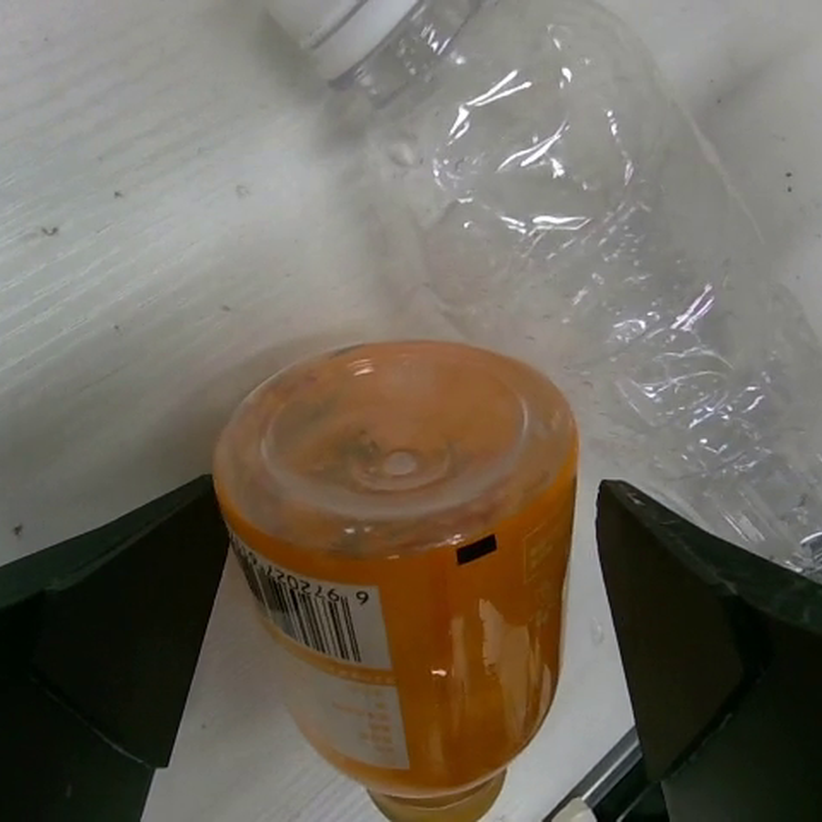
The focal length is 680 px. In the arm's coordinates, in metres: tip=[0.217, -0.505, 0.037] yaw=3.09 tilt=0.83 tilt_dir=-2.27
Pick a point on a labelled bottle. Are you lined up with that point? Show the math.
Labelled bottle: pixel (396, 478)
Where the gripper would land if it went straight down: (409, 493)
Gap right in the picture ≈ -0.019 m
Gap up in the picture ≈ 0.015 m
Picture right, in the arm's axes = (cos(yaw), sin(yaw)) = (cos(3.09), sin(3.09)) = (-0.999, 0.052)
Picture up, in the arm's axes = (-sin(yaw), cos(yaw)) = (-0.052, -0.999)
Move = gap right · picture right + gap up · picture up = -0.019 · (-0.999, 0.052) + 0.015 · (-0.052, -0.999) = (0.018, -0.016) m
New position = tip + move = (0.217, -0.505) + (0.018, -0.016) = (0.235, -0.521) m
Distance to move = √(0.018² + (-0.016)²) = 0.024 m
Lined up (within 0.02 m)? 0.024 ≥ 0.02, so no
